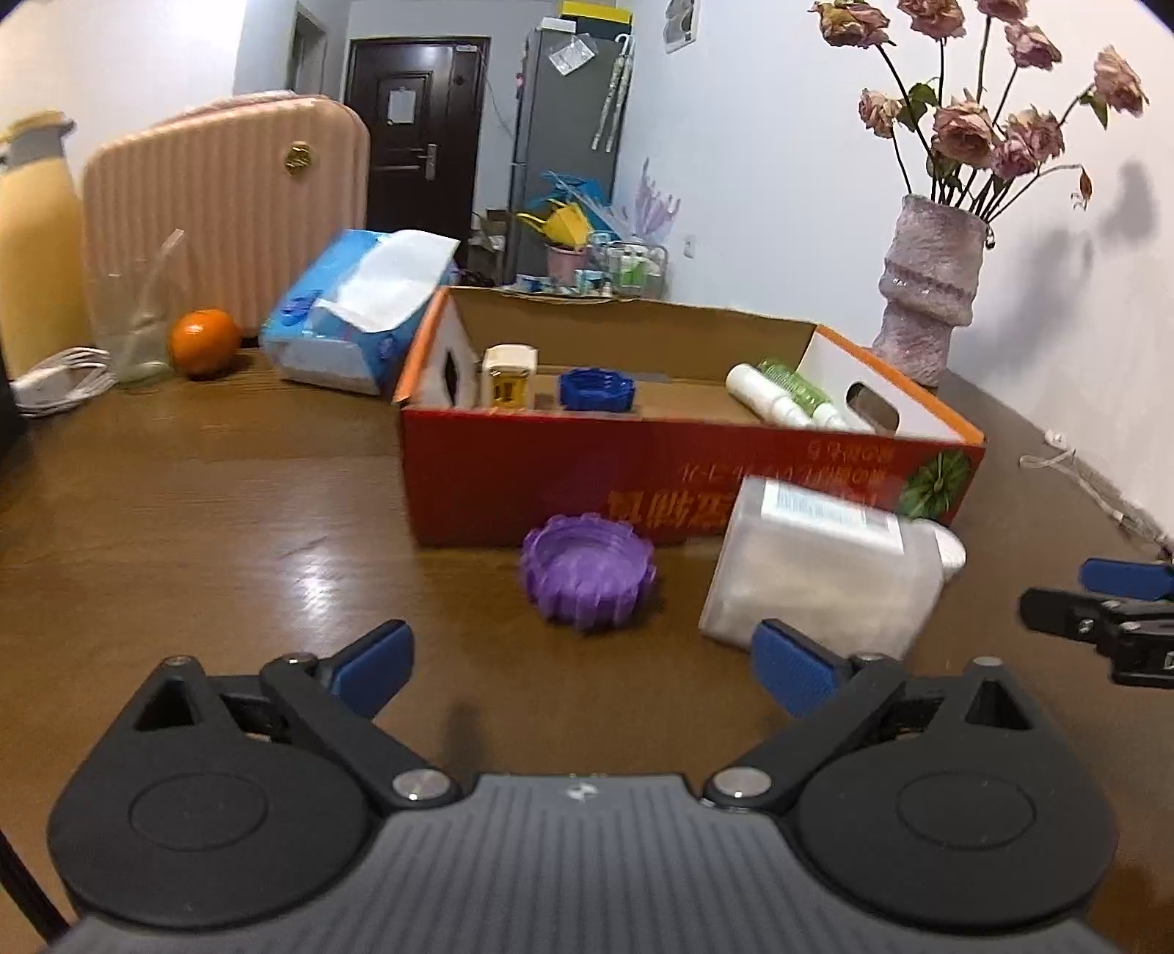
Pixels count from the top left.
A grasp on the purple lid seen at (588, 571) requires a jaw opening of about 5.3 cm.
The depth of the red cardboard box seen at (666, 468) is 23.7 cm.
Taking depth into account, the red cardboard box seen at (666, 468) and the translucent white container seen at (850, 574) are 9.3 cm apart.
Checking the translucent white container seen at (850, 574) against the purple lid seen at (588, 571), the one with less depth is the translucent white container.
The straight-line distance between the tissue pack seen at (344, 326) and the purple lid seen at (588, 571) is 24.1 cm.
